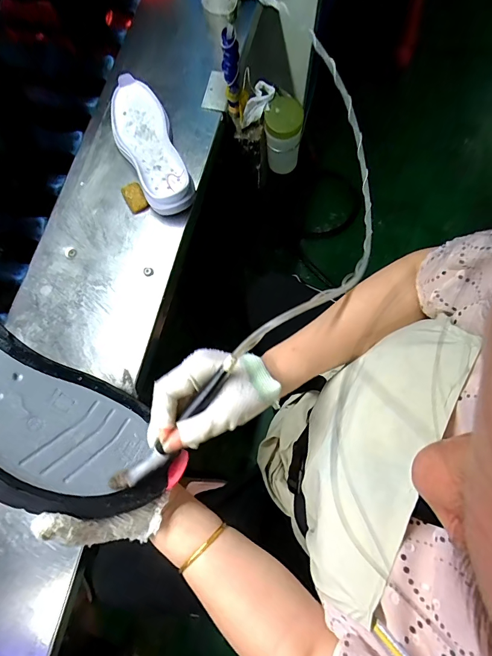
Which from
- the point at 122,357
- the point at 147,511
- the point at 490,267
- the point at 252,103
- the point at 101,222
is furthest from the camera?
the point at 252,103

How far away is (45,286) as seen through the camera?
57.8 centimetres

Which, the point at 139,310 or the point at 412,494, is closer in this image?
the point at 412,494

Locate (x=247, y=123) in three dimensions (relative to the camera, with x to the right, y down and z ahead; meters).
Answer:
(0.003, -0.406, 0.704)

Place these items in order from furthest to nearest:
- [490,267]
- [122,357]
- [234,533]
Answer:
[122,357] > [234,533] > [490,267]

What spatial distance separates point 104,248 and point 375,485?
534 mm

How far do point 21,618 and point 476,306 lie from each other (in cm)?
65.4

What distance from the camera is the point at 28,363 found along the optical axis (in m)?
0.34

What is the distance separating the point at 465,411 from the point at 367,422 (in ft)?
0.23

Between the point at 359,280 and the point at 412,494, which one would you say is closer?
the point at 412,494

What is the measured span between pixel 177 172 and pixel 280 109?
0.796ft

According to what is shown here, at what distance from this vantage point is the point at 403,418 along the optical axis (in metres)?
0.26

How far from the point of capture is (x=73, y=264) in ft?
1.93

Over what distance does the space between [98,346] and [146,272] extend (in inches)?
5.56

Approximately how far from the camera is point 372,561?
23.3 cm

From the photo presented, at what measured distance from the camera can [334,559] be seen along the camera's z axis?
26.4 centimetres

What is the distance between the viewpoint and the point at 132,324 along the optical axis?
559mm

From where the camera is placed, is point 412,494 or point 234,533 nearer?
point 412,494

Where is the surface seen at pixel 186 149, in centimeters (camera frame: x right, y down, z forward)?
(-10.7, -32.1, 63.7)

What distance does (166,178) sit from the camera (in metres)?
0.59

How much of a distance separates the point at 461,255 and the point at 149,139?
1.821ft

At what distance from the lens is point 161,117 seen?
625mm

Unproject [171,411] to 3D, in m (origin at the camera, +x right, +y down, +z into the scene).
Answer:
(-0.065, 0.073, 0.308)
